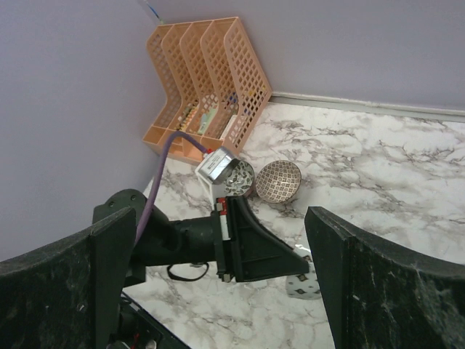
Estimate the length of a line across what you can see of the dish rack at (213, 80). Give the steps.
True size ≈ 36.8 cm
Opposite edges: (162, 84), (269, 87)
Apparent size = √((269 − 162)² + (87 − 84)²) = 107 px
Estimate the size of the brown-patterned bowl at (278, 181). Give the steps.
True size ≈ 10.9 cm
Opposite edges: (256, 181), (300, 181)
Apparent size = 300 − 256 = 44 px
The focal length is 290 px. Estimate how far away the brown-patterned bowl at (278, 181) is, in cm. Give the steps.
Depth = focal length × true size ÷ apparent size = 290 × 10.9 ÷ 44 = 71.8 cm
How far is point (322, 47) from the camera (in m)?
0.685
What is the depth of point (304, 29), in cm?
66.6
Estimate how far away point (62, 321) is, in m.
0.083
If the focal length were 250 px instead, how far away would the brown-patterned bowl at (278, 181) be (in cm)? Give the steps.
Depth = focal length × true size ÷ apparent size = 250 × 10.9 ÷ 44 = 61.9 cm
